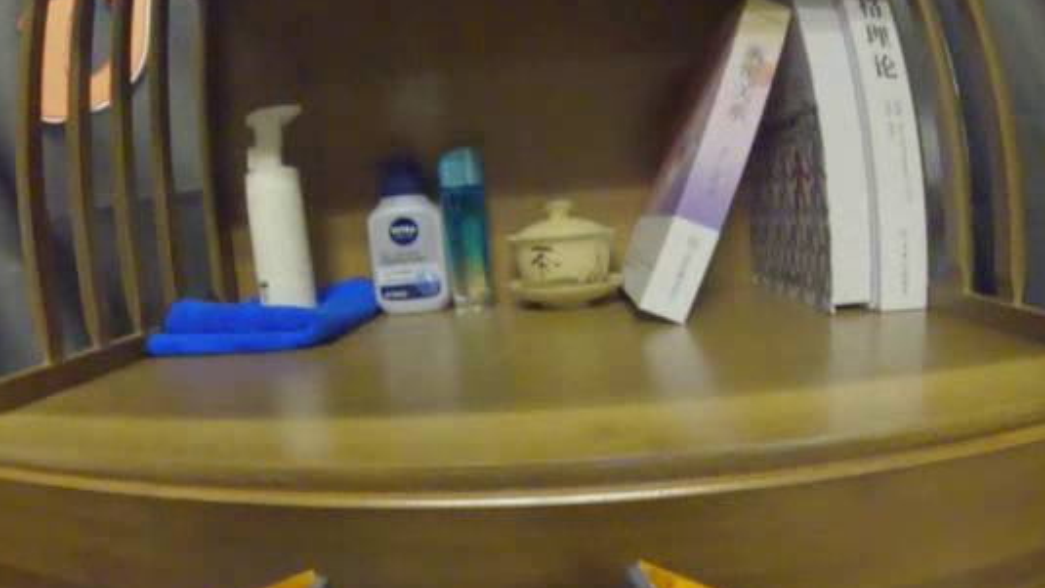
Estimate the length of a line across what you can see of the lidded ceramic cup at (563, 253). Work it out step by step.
Physical span ≈ 7.8 cm
Opposite edges: (508, 253), (618, 253)
Span in the image = 618 - 508 = 110 px
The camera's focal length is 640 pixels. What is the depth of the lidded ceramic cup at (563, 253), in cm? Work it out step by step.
Distance = focal length × physical span / span in the image = 640 × 7.8 / 110 = 45.4 cm
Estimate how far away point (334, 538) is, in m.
0.18
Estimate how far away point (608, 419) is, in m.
0.21
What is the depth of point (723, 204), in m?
0.34
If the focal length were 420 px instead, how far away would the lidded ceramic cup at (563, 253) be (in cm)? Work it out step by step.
Distance = focal length × physical span / span in the image = 420 × 7.8 / 110 = 29.8 cm
